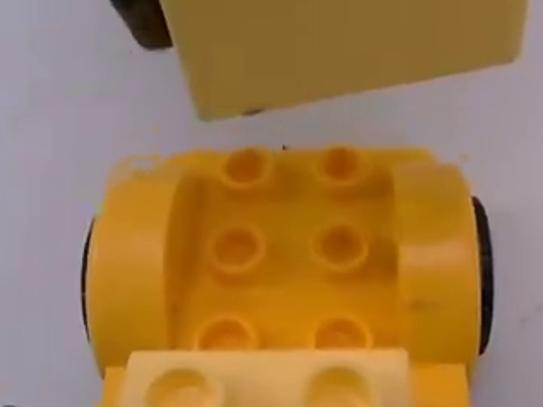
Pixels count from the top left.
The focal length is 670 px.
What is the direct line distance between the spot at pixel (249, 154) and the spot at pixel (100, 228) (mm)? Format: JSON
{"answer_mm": 24}
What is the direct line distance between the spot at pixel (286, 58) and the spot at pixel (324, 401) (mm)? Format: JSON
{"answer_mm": 38}
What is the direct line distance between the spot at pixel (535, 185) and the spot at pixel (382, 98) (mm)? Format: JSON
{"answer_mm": 41}
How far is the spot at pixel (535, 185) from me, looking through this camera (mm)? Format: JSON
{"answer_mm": 136}
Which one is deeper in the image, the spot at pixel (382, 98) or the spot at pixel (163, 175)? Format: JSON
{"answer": "spot at pixel (382, 98)"}
